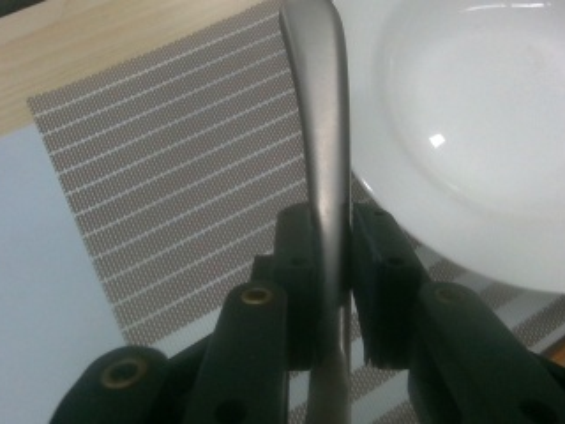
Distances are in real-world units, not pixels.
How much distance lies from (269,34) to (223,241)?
127mm

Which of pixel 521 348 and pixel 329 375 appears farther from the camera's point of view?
pixel 329 375

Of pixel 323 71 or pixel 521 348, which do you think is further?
pixel 323 71

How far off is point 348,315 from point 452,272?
0.391ft

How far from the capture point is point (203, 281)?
0.188 m

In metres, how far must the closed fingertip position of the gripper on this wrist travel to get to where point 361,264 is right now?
0.029

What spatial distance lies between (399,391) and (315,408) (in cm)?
10.6

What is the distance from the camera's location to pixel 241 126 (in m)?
0.212

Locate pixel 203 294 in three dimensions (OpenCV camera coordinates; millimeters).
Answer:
(-38, 40, 186)

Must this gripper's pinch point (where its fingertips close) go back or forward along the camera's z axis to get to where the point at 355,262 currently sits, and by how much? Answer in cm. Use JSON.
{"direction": "back", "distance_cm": 2.5}

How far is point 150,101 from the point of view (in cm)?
21.5

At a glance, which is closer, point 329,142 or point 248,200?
point 329,142

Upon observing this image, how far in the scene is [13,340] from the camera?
0.179m

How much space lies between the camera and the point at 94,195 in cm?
20.0

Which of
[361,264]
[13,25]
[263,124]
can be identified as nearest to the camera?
[361,264]

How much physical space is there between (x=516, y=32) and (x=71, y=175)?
0.862 feet

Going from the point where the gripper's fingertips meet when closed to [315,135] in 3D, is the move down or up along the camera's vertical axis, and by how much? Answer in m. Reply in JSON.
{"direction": "up", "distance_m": 0.026}

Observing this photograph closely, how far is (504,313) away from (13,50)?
0.322m

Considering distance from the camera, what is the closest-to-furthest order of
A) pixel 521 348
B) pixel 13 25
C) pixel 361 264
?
pixel 521 348
pixel 361 264
pixel 13 25

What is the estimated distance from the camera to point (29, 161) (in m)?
0.205

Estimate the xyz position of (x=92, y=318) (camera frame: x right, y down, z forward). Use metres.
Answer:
(-0.089, 0.050, 0.182)

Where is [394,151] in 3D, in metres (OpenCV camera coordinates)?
(0.054, -0.029, 0.181)

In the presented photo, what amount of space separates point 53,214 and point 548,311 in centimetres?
25.3

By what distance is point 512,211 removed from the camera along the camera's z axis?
188 millimetres

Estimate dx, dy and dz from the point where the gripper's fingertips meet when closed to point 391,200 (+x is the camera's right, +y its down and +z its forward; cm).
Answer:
(3.4, -1.3, 5.2)

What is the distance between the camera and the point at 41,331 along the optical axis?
180 millimetres

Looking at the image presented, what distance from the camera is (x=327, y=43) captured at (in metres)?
0.096
